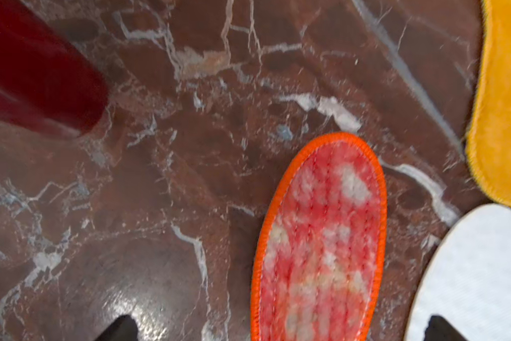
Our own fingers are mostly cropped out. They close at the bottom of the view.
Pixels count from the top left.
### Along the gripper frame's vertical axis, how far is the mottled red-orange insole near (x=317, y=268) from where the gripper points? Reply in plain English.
The up/down offset of the mottled red-orange insole near (x=317, y=268) from the tool axis, in gripper coordinates, is 2.3 in down.

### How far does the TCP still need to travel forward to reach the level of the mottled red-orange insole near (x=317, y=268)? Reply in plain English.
The approach-axis offset between the TCP and the mottled red-orange insole near (x=317, y=268) is 3.1 in.

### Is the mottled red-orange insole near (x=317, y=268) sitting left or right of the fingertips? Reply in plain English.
Aligning the TCP with the mottled red-orange insole near (x=317, y=268) requires a shift to the right.

